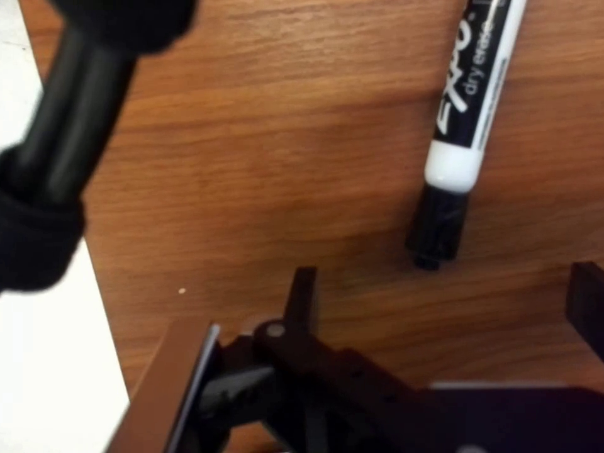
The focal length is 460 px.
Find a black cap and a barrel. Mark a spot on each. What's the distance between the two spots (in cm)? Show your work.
Black cap: pixel (437, 227), depth ≈ 15.3 cm
Barrel: pixel (480, 75), depth ≈ 13.9 cm
Offset across the image ≈ 4.7 cm
Depth offset = 15.3 − 13.9 = 1.4 cm
Distance = √(offset across the image² + depth offset²) = √(4.7² + 1.4²) = 4.9 cm
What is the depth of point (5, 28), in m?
0.162
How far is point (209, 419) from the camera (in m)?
0.086
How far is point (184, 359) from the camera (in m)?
0.100
